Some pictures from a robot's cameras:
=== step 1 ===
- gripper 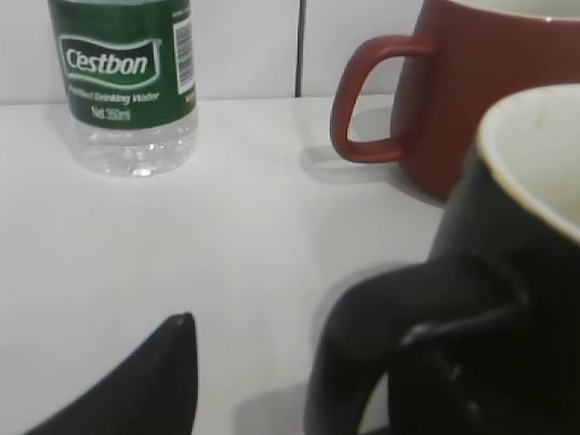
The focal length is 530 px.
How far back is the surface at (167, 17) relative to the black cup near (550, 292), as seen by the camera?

13 centimeters

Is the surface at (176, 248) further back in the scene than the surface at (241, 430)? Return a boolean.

true

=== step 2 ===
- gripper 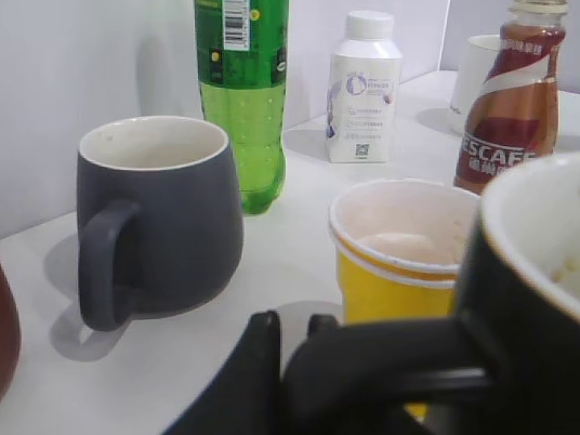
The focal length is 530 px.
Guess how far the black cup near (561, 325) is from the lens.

6 centimeters

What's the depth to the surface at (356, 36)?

44 centimeters

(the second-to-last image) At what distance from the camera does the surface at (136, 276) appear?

19 centimeters

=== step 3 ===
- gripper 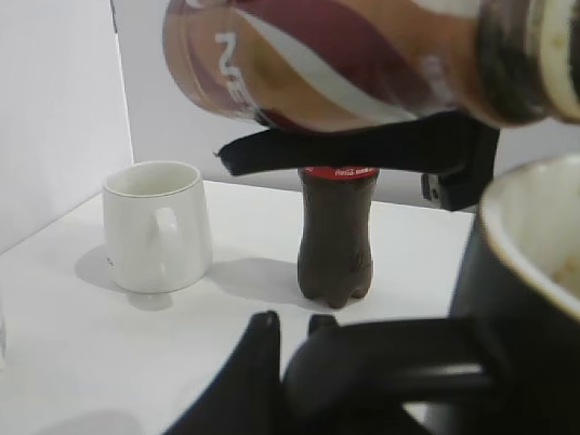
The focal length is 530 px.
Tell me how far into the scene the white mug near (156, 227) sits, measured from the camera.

42 centimeters

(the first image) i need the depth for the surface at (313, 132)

30 centimeters

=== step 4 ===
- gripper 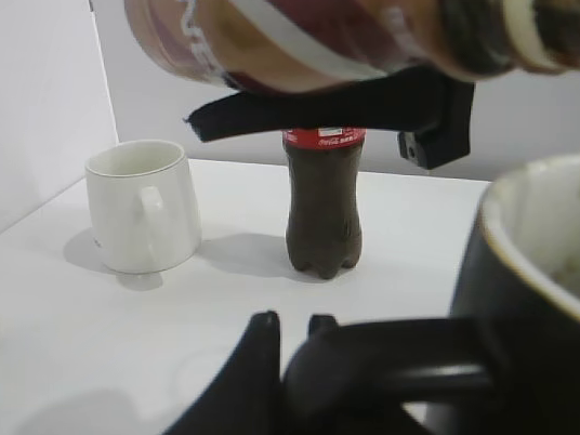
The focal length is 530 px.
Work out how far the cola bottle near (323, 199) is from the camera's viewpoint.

41 centimeters

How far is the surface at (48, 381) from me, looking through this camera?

34 centimeters

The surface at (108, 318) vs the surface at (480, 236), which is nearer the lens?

the surface at (480, 236)

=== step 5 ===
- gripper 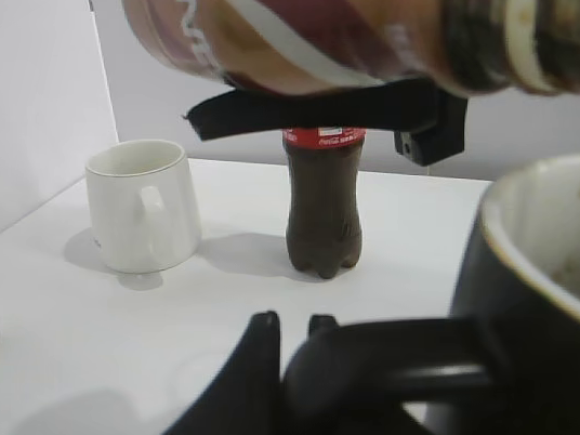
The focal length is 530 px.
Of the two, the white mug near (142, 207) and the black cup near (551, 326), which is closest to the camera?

the black cup

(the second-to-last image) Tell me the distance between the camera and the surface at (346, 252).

43 centimeters

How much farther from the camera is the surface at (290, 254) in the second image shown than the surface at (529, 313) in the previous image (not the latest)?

27 centimeters

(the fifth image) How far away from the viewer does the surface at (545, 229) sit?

11 centimeters

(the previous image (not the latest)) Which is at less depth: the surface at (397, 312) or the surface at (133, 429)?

the surface at (133, 429)

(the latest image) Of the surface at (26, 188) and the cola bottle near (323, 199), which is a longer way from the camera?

the surface at (26, 188)

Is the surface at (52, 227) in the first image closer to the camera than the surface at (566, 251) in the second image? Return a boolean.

false

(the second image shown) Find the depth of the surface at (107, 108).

39 centimeters

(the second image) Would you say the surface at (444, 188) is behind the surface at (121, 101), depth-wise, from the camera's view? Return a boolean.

false

